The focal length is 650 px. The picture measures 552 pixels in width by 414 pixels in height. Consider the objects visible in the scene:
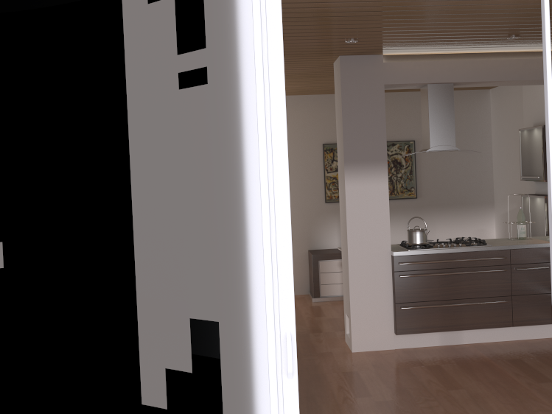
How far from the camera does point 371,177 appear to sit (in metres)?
5.91

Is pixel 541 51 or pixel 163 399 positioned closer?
pixel 163 399

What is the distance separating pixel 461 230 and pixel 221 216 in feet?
23.4

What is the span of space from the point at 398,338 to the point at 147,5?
4411 millimetres

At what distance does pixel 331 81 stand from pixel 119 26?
535 centimetres

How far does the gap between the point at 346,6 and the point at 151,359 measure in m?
2.61

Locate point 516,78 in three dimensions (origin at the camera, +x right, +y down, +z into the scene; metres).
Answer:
(2.23, -1.20, 5.93)

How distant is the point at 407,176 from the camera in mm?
8878

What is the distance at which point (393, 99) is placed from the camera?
8.83 metres

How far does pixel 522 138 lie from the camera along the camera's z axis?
7230 millimetres

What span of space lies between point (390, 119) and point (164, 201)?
6.84 metres

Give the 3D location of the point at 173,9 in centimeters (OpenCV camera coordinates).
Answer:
(-37, -71, 237)

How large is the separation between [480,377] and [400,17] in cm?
282

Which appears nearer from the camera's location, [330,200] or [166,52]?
[166,52]

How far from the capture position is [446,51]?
578cm

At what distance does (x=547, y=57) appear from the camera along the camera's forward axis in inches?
97.4

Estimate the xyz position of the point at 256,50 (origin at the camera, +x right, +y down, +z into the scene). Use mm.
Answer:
(-71, -576, 2394)

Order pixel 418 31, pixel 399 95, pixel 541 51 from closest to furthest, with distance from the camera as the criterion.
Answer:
pixel 418 31
pixel 541 51
pixel 399 95

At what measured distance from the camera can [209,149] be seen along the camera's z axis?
2.40m

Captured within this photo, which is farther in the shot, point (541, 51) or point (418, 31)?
point (541, 51)

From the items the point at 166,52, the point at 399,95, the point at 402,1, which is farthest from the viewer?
the point at 399,95

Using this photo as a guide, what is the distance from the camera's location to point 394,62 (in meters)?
5.87

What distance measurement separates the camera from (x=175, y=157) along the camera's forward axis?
2.40 m
